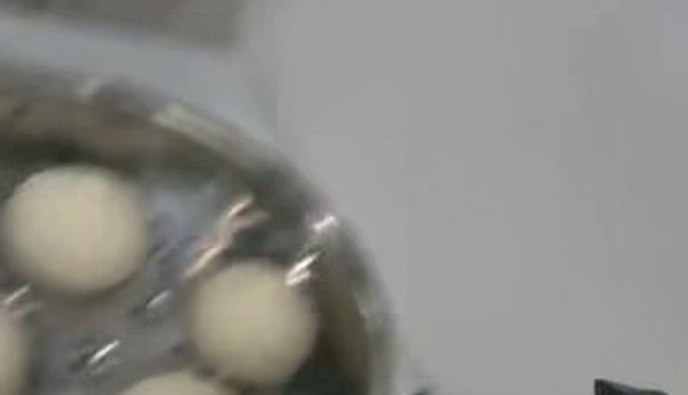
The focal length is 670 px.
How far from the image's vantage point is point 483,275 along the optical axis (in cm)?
61.2

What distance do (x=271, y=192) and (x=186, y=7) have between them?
2.399 feet

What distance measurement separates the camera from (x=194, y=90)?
87.7 centimetres

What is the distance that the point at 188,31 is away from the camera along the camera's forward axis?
109.1 cm

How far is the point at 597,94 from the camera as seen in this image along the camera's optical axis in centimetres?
53.6

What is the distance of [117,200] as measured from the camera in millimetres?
404

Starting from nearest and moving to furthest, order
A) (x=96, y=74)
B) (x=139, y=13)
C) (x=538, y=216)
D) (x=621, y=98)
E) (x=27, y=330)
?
1. (x=27, y=330)
2. (x=621, y=98)
3. (x=538, y=216)
4. (x=96, y=74)
5. (x=139, y=13)

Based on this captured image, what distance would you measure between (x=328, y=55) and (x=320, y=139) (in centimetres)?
9.8

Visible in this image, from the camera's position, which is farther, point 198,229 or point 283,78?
point 283,78

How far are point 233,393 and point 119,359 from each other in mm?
68

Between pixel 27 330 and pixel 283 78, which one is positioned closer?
pixel 27 330

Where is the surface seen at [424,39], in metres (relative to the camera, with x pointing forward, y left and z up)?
(0.693, -0.084, 0.160)

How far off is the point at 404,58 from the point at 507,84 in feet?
0.47

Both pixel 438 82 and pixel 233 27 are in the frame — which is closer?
pixel 438 82

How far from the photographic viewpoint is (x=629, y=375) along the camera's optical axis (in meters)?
0.49

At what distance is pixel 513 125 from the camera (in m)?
0.60

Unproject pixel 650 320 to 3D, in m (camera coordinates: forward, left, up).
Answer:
(0.481, -0.233, -0.093)

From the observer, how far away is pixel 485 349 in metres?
0.60

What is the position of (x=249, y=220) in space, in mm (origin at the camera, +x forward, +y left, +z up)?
(459, 61, -16)

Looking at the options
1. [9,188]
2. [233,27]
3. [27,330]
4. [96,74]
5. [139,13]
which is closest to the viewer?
[27,330]

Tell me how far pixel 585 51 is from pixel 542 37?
4.7cm

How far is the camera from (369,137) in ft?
2.46

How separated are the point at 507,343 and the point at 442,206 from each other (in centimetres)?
15.3
